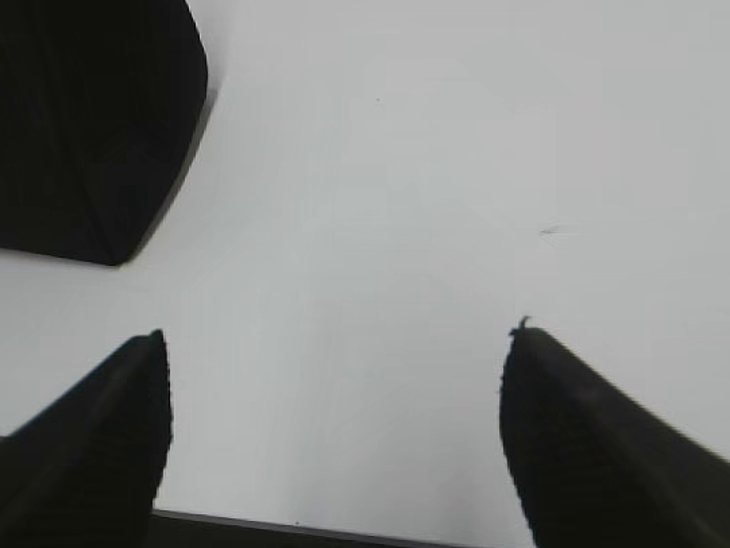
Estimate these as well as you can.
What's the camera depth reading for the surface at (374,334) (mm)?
around 358 millimeters
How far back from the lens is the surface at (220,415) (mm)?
around 331 millimeters
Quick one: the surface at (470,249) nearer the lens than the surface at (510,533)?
no
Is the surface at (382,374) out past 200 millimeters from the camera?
yes
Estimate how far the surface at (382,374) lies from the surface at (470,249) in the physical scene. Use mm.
around 96 millimeters
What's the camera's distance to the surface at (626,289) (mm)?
around 379 millimeters
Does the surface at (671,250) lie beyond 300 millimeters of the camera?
yes
